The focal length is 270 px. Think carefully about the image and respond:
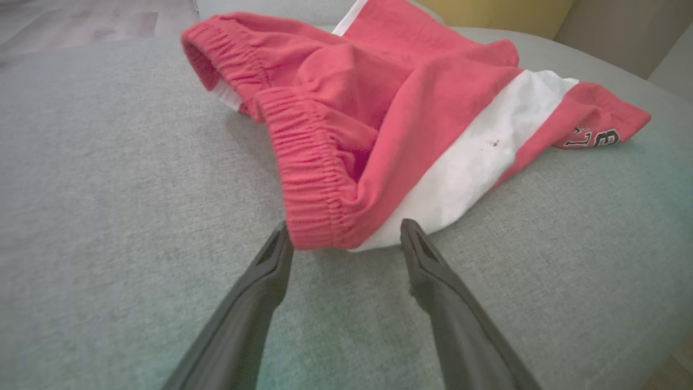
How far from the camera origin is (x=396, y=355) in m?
0.102

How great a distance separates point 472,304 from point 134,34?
1.974m

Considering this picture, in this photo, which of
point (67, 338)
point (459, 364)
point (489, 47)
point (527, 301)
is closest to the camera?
point (459, 364)

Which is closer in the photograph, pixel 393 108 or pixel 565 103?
pixel 393 108

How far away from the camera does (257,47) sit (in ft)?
0.403

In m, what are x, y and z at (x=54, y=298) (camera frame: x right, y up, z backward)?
(-0.111, -0.035, -0.094)

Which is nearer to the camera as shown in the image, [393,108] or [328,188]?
[328,188]

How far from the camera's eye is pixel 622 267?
0.143 metres

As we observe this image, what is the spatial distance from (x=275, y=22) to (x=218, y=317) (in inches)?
5.93

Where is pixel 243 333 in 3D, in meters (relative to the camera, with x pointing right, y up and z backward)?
(-0.025, -0.030, -0.062)

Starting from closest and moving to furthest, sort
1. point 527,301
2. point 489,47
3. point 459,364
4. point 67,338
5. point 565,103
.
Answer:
point 459,364 → point 67,338 → point 527,301 → point 565,103 → point 489,47

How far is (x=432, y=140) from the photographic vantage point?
149 mm

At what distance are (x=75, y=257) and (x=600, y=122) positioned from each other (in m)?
0.343

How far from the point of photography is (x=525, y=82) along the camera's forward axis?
0.191 meters

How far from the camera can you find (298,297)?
0.354 feet

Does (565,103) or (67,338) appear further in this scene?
(565,103)

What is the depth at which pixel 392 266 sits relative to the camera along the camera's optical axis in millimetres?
121

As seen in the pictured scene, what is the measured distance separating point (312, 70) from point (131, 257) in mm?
110

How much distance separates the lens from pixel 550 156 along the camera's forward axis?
0.616 ft

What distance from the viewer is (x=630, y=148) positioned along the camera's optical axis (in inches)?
8.47

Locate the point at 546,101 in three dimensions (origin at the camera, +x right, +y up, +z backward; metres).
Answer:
(0.146, 0.078, -0.189)

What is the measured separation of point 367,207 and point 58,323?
0.120 meters

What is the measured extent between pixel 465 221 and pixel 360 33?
0.220 metres
